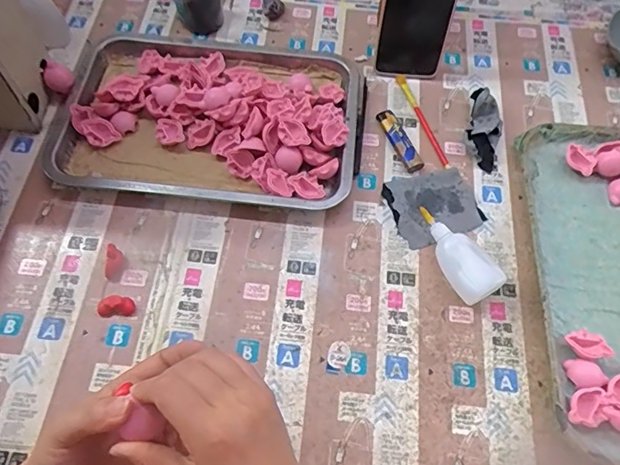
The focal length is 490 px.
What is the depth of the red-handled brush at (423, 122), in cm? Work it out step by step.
Edge pixels: (398, 75), (446, 168)
Physical size across the line of sight ≈ 12.0 cm
Size in the image = sqrt((446 - 398)^2 + (168 - 75)^2) = 105 px
Distance from the camera = focal length * physical size / size in the image = 490 * 12.0 / 105 = 56.0 cm
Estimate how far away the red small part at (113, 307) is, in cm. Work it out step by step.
Edge pixels: (96, 307), (136, 306)
Physical size across the line of sight ≈ 3.6 cm
Size in the image = sqrt((136 - 96)^2 + (307 - 306)^2) = 40 px
Distance from the camera = focal length * physical size / size in the image = 490 * 3.6 / 40 = 44.1 cm
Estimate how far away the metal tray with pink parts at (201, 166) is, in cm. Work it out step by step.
Edge pixels: (50, 124), (356, 155)
Physical size across the line of sight ≈ 34.1 cm
Size in the image = sqrt((356 - 50)^2 + (155 - 124)^2) = 308 px
Distance from the camera = focal length * physical size / size in the image = 490 * 34.1 / 308 = 54.2 cm
